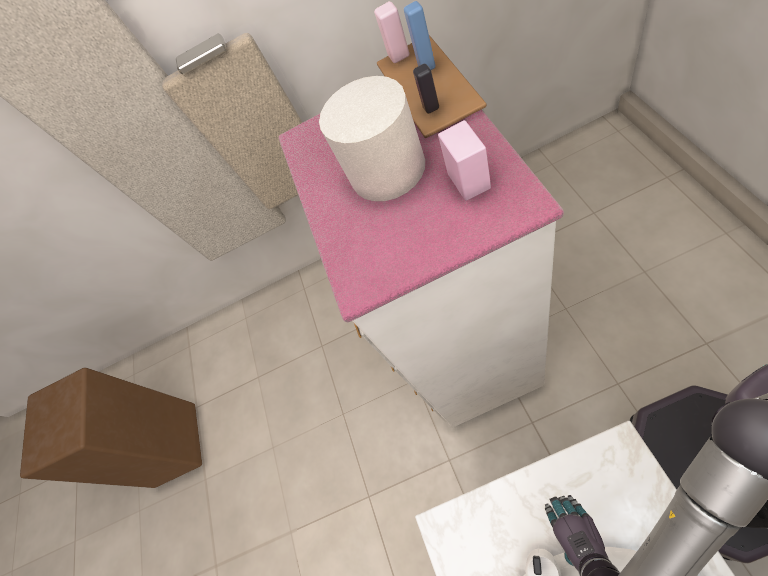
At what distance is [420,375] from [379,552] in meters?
1.04

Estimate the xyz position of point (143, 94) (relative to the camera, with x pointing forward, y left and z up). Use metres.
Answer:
(1.471, 0.814, 0.655)

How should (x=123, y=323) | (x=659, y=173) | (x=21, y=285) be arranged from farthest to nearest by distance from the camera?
1. (x=123, y=323)
2. (x=659, y=173)
3. (x=21, y=285)

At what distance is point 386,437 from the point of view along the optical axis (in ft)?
6.75

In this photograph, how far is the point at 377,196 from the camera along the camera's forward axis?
95.7cm

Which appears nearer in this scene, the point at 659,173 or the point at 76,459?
the point at 76,459

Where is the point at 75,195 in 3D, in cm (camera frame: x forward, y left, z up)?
(179.1, 127.1, 38.1)

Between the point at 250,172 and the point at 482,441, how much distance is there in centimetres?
153.6

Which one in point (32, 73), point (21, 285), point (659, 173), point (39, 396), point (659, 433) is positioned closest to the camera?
point (32, 73)

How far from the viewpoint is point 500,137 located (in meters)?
0.95

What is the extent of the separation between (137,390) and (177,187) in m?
1.00

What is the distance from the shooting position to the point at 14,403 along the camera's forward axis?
2749 millimetres

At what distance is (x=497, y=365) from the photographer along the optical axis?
4.839ft

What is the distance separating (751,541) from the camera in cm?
133.2

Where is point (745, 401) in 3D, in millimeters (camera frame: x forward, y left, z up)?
(568, -472, -148)

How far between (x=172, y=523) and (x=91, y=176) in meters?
1.69

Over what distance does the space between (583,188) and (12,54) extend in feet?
7.91

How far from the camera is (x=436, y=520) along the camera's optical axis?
3.777 feet

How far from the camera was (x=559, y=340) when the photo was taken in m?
2.02

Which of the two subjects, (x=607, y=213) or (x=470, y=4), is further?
(x=607, y=213)

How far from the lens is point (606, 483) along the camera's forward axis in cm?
107.7

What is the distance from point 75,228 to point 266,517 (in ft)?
5.16

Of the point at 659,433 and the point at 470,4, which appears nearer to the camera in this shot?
the point at 659,433
